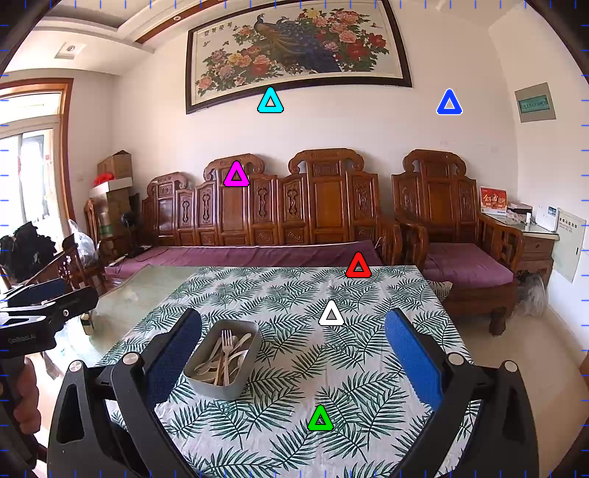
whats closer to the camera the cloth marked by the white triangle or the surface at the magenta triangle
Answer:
cloth marked by the white triangle
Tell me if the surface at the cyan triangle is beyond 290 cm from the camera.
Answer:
No.
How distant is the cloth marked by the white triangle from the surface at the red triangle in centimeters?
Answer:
59.2
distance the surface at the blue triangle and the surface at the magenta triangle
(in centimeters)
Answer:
177.0
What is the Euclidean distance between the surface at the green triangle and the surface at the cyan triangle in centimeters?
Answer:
181.4
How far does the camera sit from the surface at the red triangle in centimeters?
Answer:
116.8
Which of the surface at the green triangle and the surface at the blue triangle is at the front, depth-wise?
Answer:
surface at the green triangle
